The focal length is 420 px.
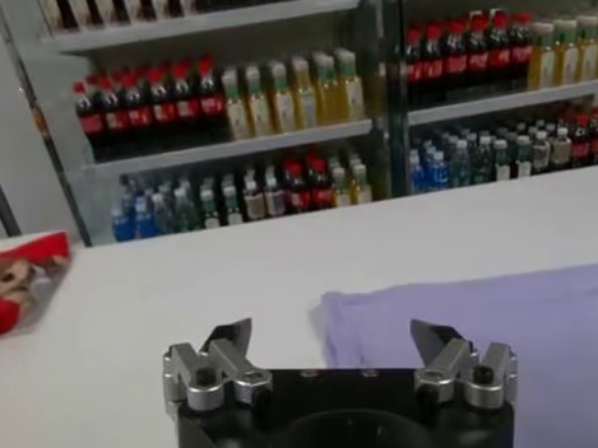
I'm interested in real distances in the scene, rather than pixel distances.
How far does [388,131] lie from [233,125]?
18.48 inches

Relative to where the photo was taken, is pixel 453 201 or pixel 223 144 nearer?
pixel 453 201

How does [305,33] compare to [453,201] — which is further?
[305,33]

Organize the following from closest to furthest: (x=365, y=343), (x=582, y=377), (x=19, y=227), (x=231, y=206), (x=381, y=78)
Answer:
1. (x=582, y=377)
2. (x=365, y=343)
3. (x=381, y=78)
4. (x=231, y=206)
5. (x=19, y=227)

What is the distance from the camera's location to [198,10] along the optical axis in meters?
1.193

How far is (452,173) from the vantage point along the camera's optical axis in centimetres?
143.1

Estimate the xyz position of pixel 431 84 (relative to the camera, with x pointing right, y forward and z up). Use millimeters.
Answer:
(423, 1335, 444)

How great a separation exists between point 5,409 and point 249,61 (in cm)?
140.8

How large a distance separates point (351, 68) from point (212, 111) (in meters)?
0.443

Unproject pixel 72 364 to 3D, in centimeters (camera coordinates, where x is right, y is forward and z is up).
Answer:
(-19.7, 36.4, -12.2)

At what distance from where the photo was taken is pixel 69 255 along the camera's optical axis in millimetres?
549

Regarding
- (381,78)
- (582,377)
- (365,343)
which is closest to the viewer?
(582,377)

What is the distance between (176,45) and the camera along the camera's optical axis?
148.0cm

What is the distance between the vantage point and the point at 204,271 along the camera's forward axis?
0.470 metres

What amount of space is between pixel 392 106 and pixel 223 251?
886mm

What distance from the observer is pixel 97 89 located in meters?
1.248

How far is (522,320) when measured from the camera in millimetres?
332

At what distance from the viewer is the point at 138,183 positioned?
1562 millimetres

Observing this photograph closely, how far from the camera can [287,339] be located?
0.354 meters

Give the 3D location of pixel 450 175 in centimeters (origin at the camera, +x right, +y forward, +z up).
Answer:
(52.1, 143.5, 16.8)

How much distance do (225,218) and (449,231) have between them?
3.410 feet

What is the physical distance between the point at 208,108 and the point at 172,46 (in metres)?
0.381
